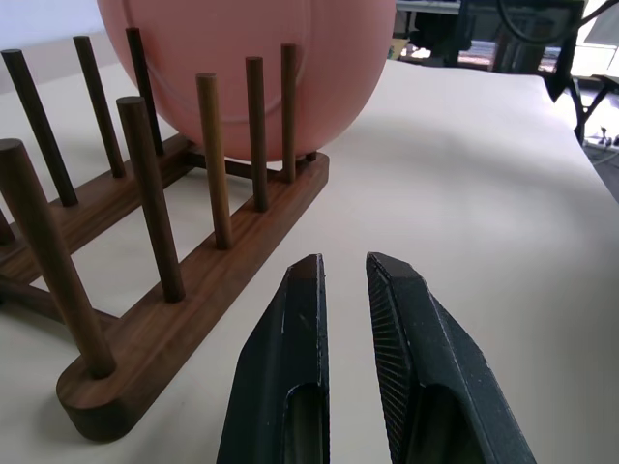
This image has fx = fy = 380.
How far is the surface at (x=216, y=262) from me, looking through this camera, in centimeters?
About 19 centimeters from the camera.
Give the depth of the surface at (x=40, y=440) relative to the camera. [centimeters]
It's roughly 13 centimeters from the lens.
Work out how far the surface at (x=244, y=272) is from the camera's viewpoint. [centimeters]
The surface at (x=244, y=272) sits about 20 centimeters away.
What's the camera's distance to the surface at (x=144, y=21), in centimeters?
24 centimeters, roughly.
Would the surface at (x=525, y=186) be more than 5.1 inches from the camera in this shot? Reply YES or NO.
YES
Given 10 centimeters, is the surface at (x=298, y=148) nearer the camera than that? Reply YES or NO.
NO
